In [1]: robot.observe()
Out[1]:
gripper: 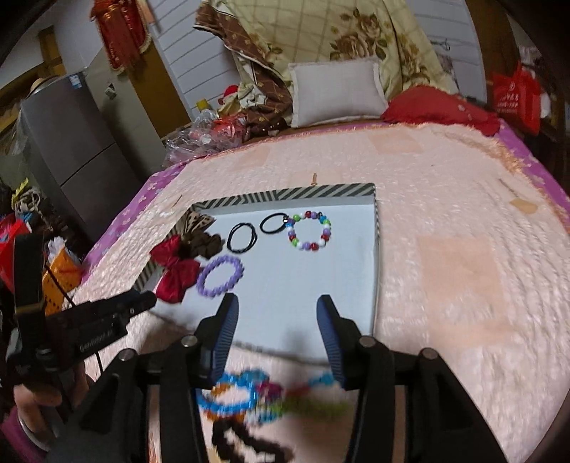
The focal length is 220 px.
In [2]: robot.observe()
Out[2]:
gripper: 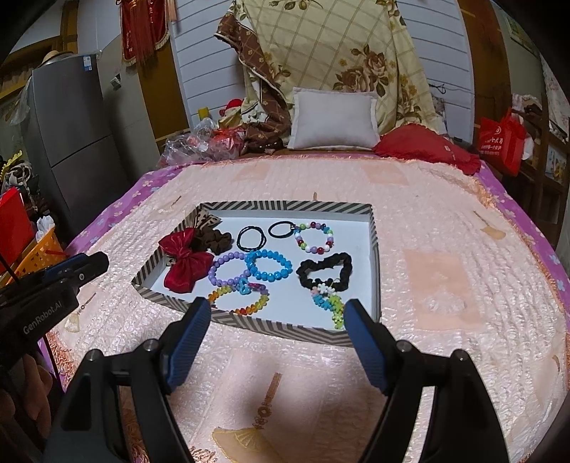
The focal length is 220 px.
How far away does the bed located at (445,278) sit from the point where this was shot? 229 millimetres
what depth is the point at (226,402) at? 167 millimetres
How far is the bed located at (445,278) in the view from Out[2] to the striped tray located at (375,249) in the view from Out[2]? 117 millimetres
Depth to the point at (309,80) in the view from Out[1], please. 756 millimetres
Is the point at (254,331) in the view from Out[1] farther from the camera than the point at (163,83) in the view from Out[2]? no
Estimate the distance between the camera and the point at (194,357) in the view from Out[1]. 69 millimetres
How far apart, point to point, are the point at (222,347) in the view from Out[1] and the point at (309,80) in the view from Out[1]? 1033 millimetres
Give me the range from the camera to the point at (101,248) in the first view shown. 580 millimetres
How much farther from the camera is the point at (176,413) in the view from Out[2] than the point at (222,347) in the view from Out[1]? 77 millimetres
